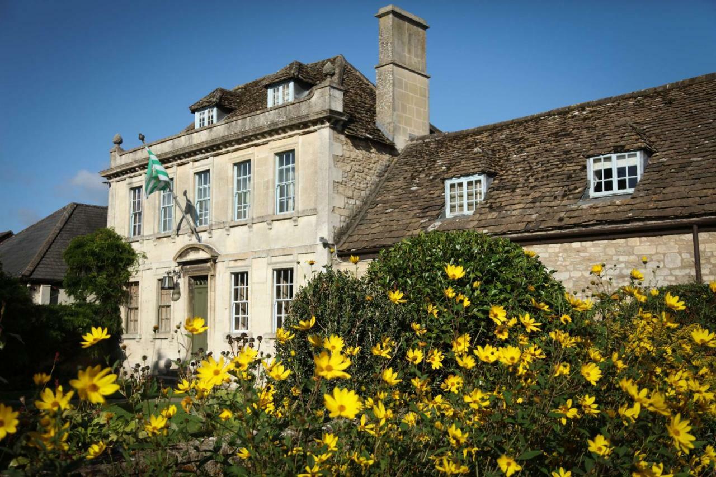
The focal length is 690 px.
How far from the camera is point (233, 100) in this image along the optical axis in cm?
2245

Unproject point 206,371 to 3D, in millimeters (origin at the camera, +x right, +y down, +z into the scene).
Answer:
(-720, 631, 3277)

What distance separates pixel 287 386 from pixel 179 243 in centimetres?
1432

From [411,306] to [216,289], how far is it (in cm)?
1118

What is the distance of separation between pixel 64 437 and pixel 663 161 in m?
13.2

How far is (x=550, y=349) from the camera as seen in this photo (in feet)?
13.5

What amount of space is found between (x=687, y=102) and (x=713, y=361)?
11.3 meters

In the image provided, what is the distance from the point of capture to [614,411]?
12.2ft

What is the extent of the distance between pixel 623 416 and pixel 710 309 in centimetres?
561

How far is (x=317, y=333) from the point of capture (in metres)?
9.02

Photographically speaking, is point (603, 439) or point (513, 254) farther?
point (513, 254)

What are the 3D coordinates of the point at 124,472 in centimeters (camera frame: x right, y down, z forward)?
(-128, 128, 379)

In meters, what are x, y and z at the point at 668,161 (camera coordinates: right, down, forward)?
(6.14, -1.53, 13.67)

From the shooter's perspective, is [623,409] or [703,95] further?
[703,95]

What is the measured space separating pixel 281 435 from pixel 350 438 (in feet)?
1.21

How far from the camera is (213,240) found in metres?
20.3

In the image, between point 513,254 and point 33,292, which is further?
point 33,292

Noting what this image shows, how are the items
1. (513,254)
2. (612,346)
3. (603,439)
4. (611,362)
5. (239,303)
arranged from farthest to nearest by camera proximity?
1. (239,303)
2. (513,254)
3. (612,346)
4. (611,362)
5. (603,439)

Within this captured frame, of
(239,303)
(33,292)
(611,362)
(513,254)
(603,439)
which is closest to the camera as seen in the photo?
(603,439)

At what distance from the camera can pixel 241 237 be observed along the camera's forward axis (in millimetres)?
19500

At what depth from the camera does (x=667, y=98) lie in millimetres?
15852

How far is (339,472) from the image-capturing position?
3287mm

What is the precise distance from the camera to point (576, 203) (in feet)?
46.3
